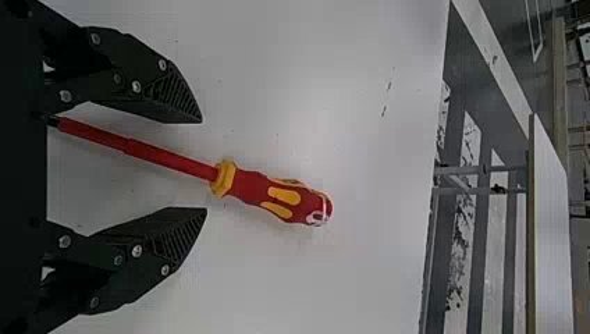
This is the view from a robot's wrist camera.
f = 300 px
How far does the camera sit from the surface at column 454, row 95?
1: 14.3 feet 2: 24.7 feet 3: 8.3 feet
3
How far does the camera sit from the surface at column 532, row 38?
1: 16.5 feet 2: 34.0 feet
1
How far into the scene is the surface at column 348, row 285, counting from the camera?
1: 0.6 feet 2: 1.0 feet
2
